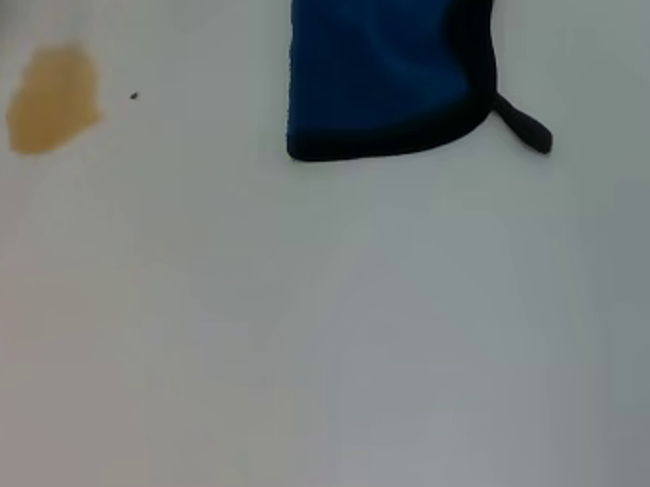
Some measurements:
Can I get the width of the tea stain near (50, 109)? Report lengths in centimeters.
Maybe 4.4 cm.
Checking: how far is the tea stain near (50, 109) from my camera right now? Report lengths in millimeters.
It's 602 mm away.
